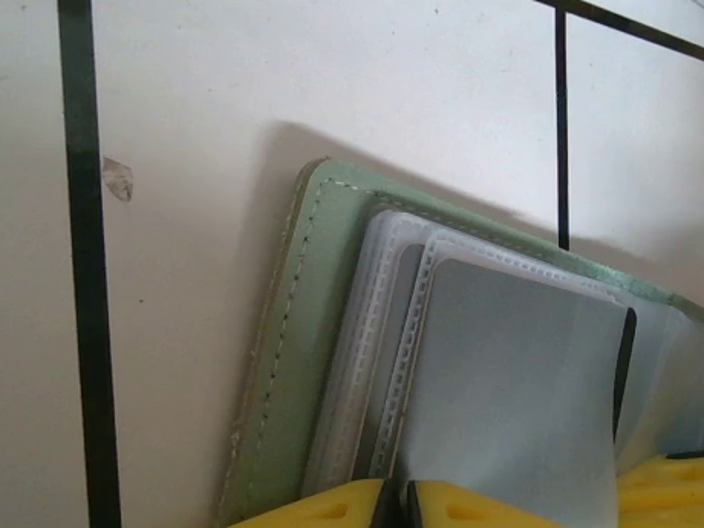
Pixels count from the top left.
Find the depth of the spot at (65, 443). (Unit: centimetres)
7.8 centimetres

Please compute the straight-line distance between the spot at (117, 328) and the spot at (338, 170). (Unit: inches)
1.6 inches

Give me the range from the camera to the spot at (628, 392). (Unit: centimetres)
13.7 centimetres

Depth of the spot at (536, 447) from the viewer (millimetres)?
107 millimetres

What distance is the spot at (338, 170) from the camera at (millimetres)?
99 millimetres

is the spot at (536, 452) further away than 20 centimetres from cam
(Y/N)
N

